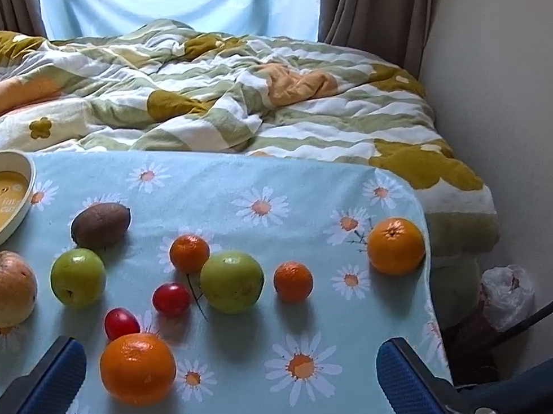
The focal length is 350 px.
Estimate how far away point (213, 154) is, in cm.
44.3
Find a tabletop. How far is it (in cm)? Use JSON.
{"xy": [341, 191], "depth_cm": 39.6}
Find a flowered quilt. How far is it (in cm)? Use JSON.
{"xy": [172, 96], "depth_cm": 79.2}
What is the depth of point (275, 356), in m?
0.278
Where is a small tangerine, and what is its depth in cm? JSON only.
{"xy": [190, 253], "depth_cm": 30.9}
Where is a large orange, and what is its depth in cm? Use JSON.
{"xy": [138, 369], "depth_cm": 22.9}
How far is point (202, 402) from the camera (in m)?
0.255
